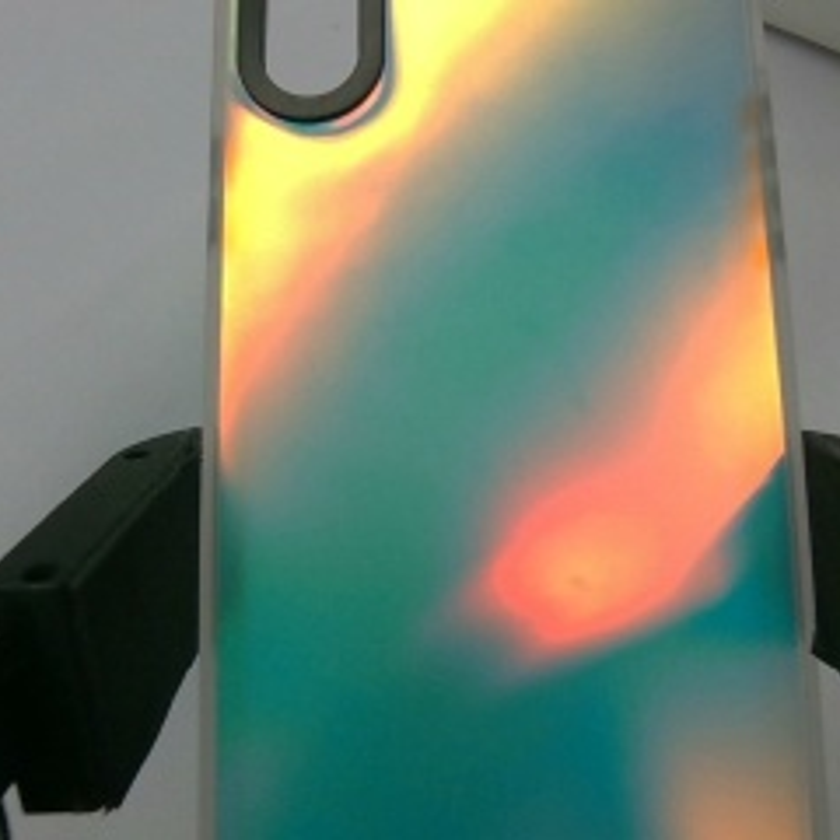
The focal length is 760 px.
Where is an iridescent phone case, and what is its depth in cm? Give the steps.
Pixel: (505, 663)
Edge pixels: (218, 420), (789, 420)
Size in the image = 789 - 218 = 571 px
Physical size ≈ 6.1 cm
Distance = focal length × physical size / size in the image = 760 × 6.1 / 571 = 8.1 cm
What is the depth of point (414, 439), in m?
0.080
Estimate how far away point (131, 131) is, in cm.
24.9
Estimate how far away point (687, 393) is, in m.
0.081
